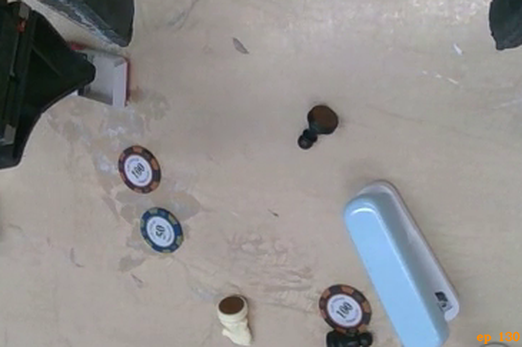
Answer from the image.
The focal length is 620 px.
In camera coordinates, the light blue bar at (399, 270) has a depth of 37.4 centimeters.
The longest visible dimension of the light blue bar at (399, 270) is 10.5 centimeters.
